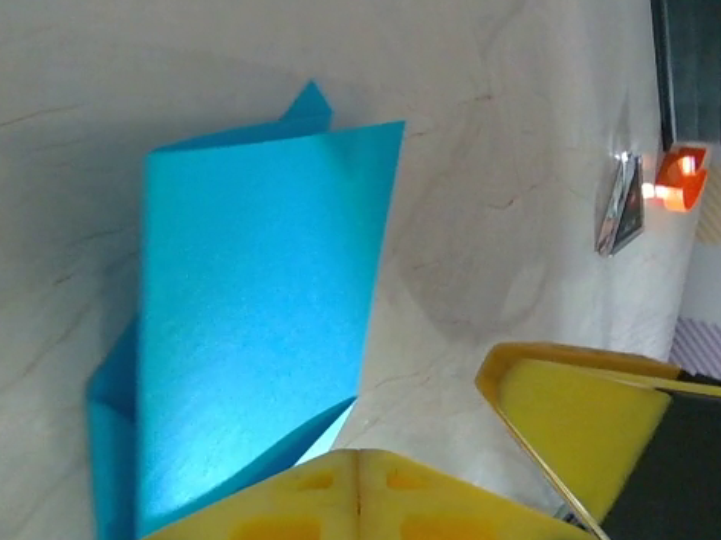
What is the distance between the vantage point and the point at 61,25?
10.8 cm

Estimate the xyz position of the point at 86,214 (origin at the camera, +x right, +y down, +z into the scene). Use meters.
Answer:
(-0.056, -0.011, 0.120)

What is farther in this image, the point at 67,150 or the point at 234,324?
the point at 234,324

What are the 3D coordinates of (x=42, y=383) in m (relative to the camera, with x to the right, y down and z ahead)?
(-0.065, 0.023, 0.121)

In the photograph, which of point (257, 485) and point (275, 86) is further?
point (275, 86)

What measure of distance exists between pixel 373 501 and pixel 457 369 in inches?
7.69

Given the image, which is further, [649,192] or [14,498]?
[649,192]

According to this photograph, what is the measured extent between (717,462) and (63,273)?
0.149m

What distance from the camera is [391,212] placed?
20.1 cm

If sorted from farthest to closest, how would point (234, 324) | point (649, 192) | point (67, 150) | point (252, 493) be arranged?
1. point (649, 192)
2. point (234, 324)
3. point (67, 150)
4. point (252, 493)

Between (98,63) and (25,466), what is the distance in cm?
8.3

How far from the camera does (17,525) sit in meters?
0.124

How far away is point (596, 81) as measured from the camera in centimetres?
31.9

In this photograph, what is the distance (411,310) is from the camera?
0.224 meters

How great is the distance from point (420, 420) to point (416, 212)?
0.090m

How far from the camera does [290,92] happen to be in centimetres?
15.5

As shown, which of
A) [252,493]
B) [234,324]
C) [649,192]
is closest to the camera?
[252,493]

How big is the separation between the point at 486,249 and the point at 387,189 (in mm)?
95

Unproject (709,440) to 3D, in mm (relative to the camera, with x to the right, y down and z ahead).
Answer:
(80, 39, 138)

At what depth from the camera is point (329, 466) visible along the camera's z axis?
85 millimetres

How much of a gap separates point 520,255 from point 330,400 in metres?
0.143

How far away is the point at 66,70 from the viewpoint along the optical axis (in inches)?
4.35

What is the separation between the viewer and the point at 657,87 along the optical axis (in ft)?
1.340
